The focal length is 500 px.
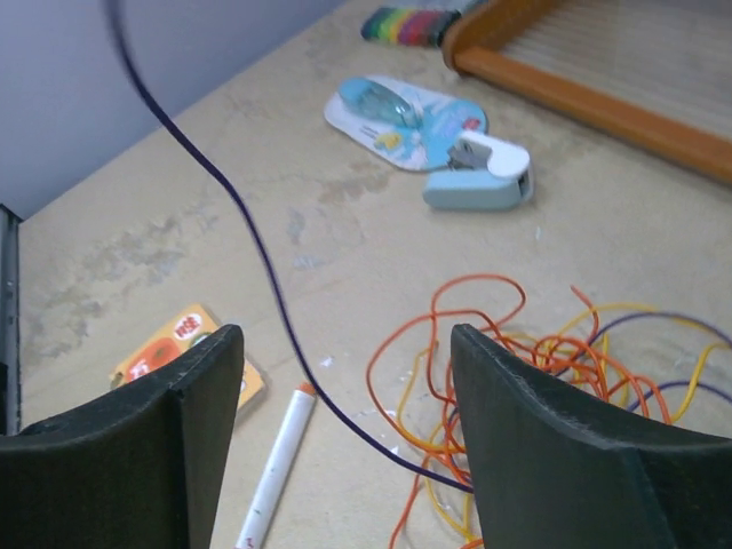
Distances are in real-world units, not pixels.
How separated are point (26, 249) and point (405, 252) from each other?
0.432 meters

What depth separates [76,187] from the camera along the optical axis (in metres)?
0.563

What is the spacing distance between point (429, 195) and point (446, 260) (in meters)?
0.047

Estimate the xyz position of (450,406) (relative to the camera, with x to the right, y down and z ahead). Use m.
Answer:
(0.044, 0.070, 0.263)

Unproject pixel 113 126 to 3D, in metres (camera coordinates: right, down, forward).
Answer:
(-0.307, -0.180, 0.594)

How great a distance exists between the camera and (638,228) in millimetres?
285

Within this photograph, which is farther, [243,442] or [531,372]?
[243,442]

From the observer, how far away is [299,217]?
393 mm

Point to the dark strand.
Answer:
[265, 256]

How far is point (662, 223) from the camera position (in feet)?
0.925

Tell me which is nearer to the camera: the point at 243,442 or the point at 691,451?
the point at 691,451

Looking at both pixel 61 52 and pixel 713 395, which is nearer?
pixel 713 395

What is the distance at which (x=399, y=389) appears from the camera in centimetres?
27.8

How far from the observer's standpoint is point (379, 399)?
27.9 centimetres

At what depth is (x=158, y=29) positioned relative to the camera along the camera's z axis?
556mm

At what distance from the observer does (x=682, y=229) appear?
27.6 centimetres

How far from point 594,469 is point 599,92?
0.323m

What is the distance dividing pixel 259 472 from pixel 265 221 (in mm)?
202
